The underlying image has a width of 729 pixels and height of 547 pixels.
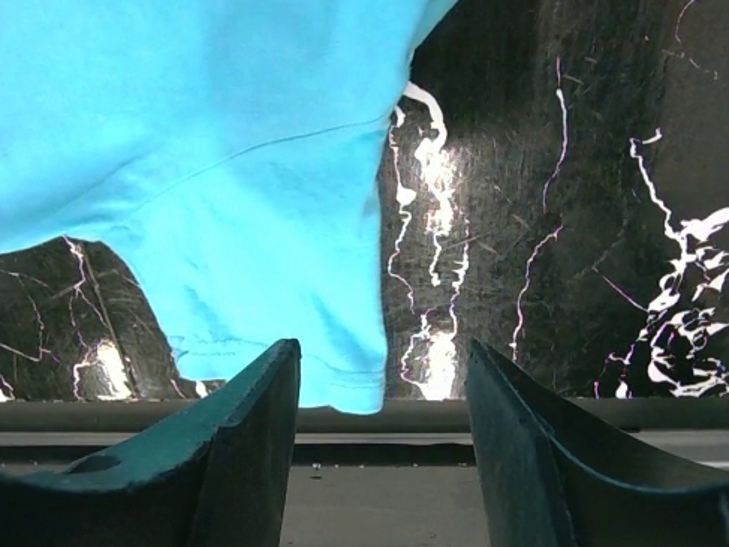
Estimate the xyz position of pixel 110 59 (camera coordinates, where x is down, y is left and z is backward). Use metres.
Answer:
(-0.068, 0.081, -0.190)

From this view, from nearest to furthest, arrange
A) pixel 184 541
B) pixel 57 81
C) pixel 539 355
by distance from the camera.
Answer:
pixel 184 541
pixel 57 81
pixel 539 355

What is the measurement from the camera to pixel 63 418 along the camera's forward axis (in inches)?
11.56

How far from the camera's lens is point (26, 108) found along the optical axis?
20.1cm

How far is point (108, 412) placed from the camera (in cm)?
28.6

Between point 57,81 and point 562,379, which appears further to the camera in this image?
point 562,379

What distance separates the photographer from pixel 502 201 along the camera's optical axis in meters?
0.211

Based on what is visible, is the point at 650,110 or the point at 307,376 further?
the point at 307,376

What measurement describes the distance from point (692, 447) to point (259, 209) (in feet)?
0.772

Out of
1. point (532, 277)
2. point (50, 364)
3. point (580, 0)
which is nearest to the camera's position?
point (580, 0)

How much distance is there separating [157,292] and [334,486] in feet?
0.453

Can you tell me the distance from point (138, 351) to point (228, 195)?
0.313 feet

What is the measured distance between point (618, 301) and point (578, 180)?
5.8 centimetres

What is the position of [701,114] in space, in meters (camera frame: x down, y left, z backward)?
(-0.053, -0.112, -0.189)

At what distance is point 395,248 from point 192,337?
95mm

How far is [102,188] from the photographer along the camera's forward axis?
211mm

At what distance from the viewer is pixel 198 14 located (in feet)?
0.591

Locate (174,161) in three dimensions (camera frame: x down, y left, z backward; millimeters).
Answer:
(-39, 66, -205)

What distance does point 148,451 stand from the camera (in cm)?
8.0

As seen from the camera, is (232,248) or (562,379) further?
(562,379)

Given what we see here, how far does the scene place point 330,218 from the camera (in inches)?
8.30

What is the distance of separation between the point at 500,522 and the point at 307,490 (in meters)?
0.214

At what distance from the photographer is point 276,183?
0.677ft
